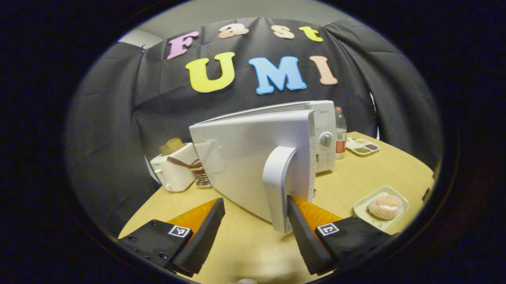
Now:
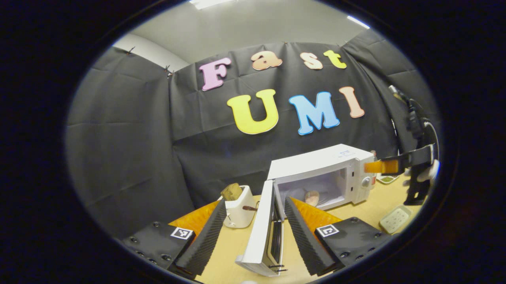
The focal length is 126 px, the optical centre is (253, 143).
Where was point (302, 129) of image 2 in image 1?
[261, 88]
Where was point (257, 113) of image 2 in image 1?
[213, 72]
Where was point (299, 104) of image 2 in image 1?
[260, 65]
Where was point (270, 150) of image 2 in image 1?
[224, 109]
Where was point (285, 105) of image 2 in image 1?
[244, 66]
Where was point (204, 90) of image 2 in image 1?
[168, 59]
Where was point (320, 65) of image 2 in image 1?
[291, 36]
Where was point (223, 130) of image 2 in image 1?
[178, 91]
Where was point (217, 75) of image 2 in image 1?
[183, 45]
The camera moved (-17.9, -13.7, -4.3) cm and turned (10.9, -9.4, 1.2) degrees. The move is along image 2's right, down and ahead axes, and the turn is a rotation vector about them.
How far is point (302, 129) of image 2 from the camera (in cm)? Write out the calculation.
Match in image 1: (261, 88)
Lens distortion: too large to triangulate
Depth ≈ 81.3 cm
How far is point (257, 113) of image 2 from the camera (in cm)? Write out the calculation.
Match in image 1: (213, 72)
Lens distortion: too large to triangulate
Depth ≈ 85.6 cm
